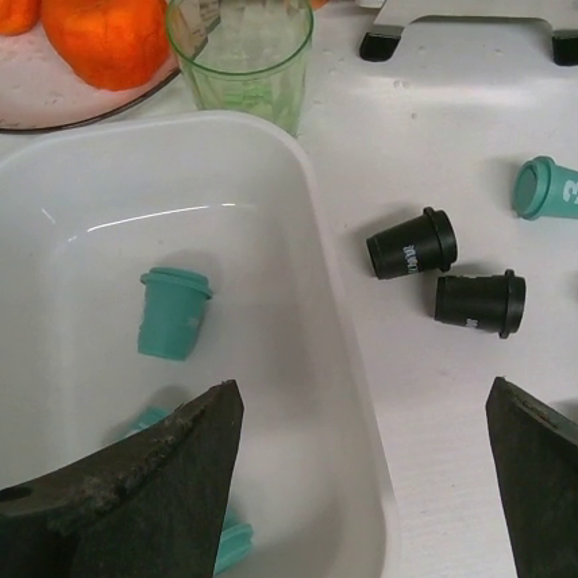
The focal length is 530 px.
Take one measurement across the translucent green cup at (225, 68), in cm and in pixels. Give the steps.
Physical span: about 6.1 cm
Endpoints: (181, 68), (305, 68)
Span in the image = 305 - 181 = 124 px
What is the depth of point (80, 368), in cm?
27.2
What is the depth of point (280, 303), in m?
0.288
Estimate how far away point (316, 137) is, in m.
0.329
